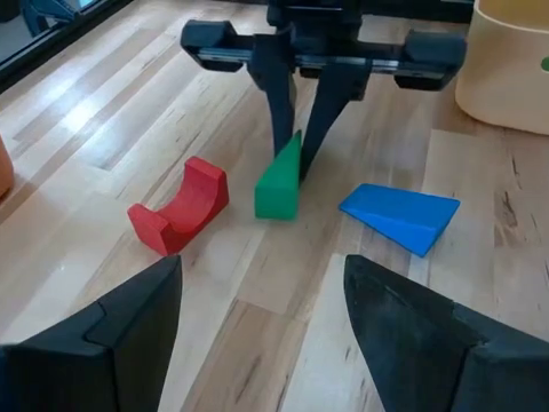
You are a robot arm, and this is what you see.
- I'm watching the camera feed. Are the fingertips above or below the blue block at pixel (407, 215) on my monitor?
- below
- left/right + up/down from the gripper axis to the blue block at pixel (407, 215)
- right 3.6 inches, down 0.8 inches
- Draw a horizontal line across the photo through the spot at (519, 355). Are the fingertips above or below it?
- above
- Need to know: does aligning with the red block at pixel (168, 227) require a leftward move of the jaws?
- yes
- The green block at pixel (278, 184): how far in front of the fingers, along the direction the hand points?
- 4.8 inches
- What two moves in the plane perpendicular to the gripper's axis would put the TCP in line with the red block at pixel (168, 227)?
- left 1.9 inches, down 1.1 inches
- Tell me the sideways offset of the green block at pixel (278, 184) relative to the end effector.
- right 0.7 inches
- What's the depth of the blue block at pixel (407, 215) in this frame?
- 8.5 inches
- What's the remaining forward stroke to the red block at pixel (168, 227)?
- 3.9 inches
